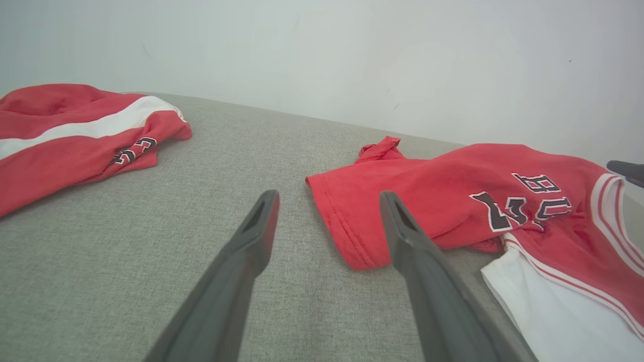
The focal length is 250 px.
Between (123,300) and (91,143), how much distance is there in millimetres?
164

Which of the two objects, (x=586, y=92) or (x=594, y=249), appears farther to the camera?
(x=586, y=92)

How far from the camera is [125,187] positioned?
0.735 feet

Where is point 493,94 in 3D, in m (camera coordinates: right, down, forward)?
(0.433, -0.218, 0.630)

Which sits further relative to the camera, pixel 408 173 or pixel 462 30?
pixel 462 30

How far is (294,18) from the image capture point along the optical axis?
535 millimetres

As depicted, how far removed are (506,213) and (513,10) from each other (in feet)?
1.808

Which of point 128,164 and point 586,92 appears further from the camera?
point 586,92

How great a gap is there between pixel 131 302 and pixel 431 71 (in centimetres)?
67.7

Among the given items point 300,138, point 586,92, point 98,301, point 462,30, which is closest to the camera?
point 98,301

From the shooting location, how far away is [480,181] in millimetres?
241

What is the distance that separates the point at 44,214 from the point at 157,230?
0.307ft

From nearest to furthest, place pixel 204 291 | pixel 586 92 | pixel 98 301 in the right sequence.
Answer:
1. pixel 204 291
2. pixel 98 301
3. pixel 586 92

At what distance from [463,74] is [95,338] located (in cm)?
75.3

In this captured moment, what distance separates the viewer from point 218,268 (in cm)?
7.1

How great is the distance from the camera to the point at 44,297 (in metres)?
0.146

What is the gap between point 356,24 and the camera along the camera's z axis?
21.40 inches

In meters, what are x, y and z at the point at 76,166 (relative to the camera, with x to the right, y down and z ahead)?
(-0.213, -0.013, 0.208)

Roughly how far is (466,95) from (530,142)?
259 millimetres

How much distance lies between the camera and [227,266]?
72 millimetres

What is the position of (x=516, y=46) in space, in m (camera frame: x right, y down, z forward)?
(0.449, -0.313, 0.572)

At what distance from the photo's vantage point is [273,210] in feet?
0.319

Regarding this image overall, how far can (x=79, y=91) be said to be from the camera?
29.6 centimetres
